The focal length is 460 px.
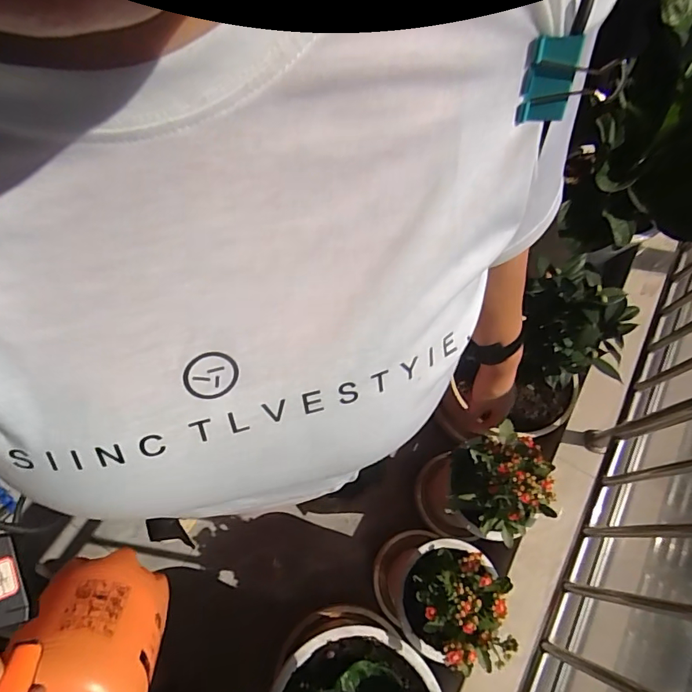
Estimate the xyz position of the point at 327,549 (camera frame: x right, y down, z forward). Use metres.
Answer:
(-0.054, 0.582, 1.310)

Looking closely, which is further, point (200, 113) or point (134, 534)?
point (134, 534)

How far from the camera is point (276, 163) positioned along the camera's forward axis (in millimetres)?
168

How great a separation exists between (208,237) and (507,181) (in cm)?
14.1

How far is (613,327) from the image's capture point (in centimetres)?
91.4

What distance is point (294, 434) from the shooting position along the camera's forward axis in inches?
9.03

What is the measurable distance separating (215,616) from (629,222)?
151.5 centimetres

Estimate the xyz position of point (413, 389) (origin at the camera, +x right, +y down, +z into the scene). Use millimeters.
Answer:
(36, 23, 246)

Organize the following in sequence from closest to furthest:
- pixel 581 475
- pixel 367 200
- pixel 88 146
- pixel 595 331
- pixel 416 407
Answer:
pixel 88 146 < pixel 367 200 < pixel 416 407 < pixel 595 331 < pixel 581 475

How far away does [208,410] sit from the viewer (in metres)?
0.211

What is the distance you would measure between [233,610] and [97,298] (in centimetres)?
128.5

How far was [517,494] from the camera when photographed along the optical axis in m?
0.847

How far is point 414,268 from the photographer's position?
0.210 meters

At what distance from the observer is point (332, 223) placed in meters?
0.188

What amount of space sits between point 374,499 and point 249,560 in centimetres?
39.1

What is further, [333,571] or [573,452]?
[333,571]

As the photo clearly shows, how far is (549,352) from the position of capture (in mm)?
953

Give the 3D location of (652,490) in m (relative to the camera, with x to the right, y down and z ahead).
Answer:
(0.712, 0.334, 1.064)

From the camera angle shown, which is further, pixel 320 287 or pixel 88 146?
pixel 320 287

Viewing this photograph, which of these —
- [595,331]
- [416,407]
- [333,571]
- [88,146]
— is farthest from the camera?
[333,571]

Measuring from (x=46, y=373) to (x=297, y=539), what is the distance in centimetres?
127.4

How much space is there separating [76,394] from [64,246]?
2.44 inches

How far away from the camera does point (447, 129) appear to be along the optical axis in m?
0.188
